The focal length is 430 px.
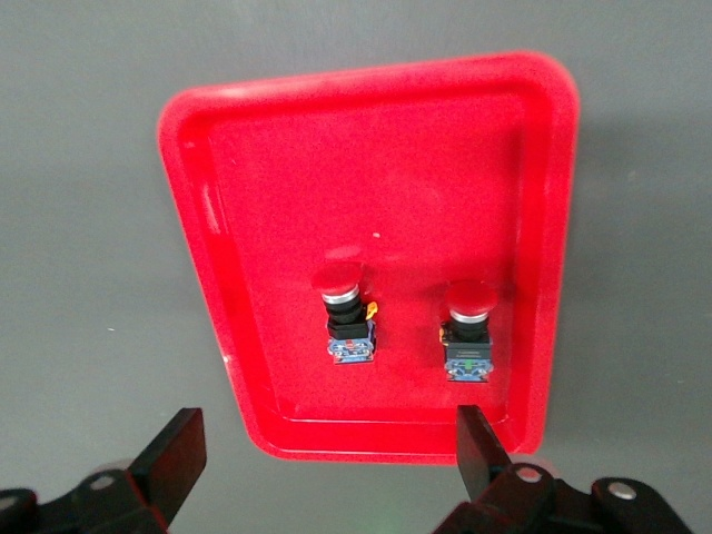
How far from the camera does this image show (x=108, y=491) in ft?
0.333

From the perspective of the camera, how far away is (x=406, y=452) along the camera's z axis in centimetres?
39.7

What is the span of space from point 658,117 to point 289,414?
15.17 inches

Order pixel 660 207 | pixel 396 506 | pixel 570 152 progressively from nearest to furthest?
pixel 570 152 < pixel 660 207 < pixel 396 506

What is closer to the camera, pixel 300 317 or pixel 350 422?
pixel 300 317

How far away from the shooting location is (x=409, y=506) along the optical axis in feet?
1.541

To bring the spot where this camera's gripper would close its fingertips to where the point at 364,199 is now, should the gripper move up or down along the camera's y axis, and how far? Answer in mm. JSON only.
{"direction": "up", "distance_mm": 115}

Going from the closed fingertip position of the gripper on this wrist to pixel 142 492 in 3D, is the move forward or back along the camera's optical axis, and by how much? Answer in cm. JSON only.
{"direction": "back", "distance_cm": 5.2}

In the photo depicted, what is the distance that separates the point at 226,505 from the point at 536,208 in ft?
1.577

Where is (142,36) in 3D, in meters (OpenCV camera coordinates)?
(-0.144, -0.157, 0.284)

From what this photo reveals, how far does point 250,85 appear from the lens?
0.901ft

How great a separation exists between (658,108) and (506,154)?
0.304 ft

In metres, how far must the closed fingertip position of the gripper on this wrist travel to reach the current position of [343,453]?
0.265

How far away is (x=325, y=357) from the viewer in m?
0.390

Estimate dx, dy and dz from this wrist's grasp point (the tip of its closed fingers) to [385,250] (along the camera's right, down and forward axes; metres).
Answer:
(0.030, -0.078, 0.170)

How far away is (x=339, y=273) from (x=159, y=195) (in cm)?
15.4

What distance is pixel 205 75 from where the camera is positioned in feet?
0.954

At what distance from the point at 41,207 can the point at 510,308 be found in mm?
392

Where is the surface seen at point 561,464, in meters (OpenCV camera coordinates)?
(0.195, 0.186, 0.413)

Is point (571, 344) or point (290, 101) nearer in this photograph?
point (290, 101)

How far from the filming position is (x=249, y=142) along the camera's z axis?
308 mm

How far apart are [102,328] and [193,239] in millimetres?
168

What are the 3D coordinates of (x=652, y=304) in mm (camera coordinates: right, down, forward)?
(224, 25, 326)

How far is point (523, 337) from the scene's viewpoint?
0.334 metres

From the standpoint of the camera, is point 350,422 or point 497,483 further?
point 350,422

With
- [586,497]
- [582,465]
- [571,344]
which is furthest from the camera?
[582,465]

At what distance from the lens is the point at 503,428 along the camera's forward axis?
39.3 centimetres
